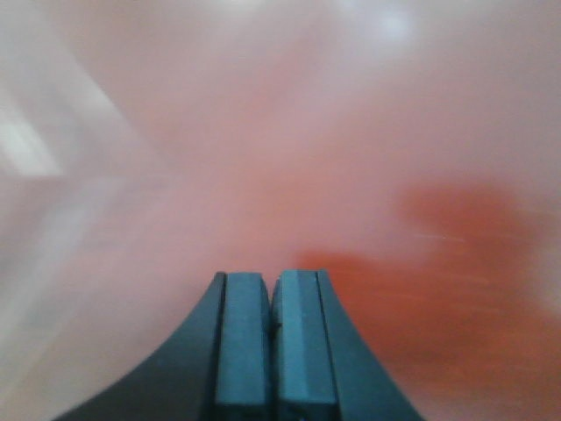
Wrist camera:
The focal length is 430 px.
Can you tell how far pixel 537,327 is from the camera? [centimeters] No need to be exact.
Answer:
15 cm
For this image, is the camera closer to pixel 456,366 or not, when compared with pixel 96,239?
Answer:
yes
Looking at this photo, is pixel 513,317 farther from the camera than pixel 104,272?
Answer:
no
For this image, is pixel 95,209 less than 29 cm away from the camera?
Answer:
yes
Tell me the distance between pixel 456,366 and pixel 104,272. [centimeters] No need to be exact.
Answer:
14 cm
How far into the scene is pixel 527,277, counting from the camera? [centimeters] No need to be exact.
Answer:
16 cm
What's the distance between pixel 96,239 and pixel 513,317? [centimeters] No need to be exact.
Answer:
16 cm
